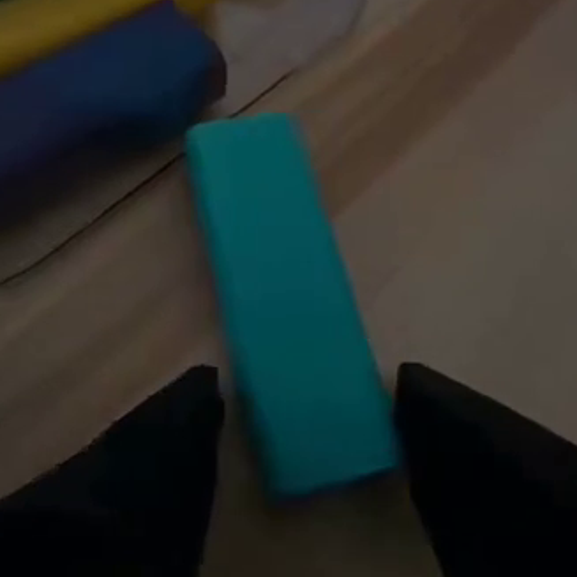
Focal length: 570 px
As viewed from the wrist camera, by how much is the long cyan block at (284, 307) above or below the gripper's line in centimeters?
Answer:
up 2.0 cm
How far must the arm move sideways so the gripper is aligned with the long cyan block at (284, 307) in centimeters?
Answer:
left 0.6 cm
Give me the range from the camera to the long cyan block at (284, 307).
[A] 9.8 cm [B] 20.2 cm
Answer:
A
